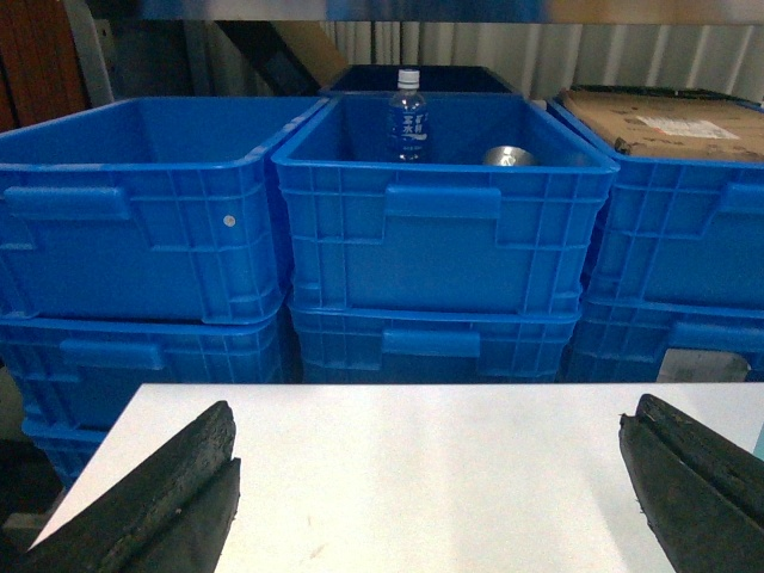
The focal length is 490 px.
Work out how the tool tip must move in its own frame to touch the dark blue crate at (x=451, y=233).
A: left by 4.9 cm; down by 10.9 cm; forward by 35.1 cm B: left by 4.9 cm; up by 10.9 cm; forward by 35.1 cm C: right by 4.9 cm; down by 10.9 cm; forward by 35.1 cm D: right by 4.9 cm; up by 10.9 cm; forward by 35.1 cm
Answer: C: right by 4.9 cm; down by 10.9 cm; forward by 35.1 cm
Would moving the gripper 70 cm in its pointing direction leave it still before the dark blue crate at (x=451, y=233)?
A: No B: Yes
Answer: A: No
